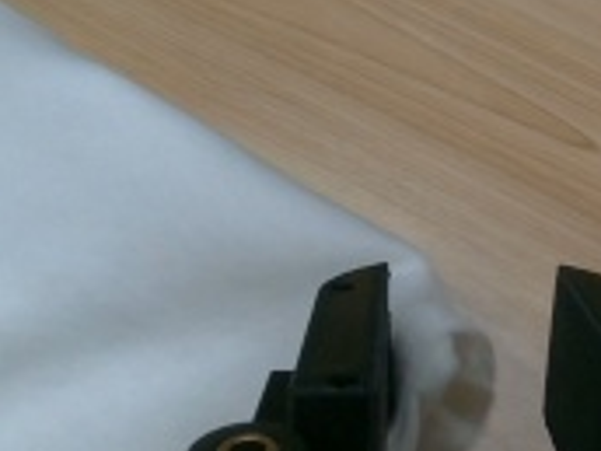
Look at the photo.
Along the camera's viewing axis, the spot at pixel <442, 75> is 18.3 cm out.
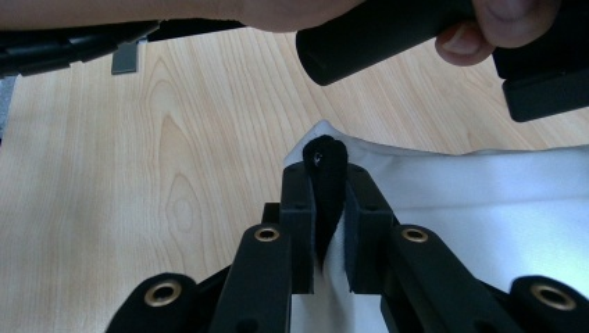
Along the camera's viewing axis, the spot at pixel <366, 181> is 9.1 cm out.
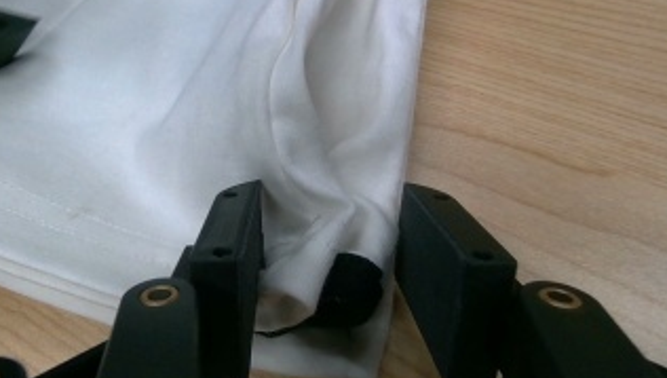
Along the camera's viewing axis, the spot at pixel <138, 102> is 12.9 cm out.
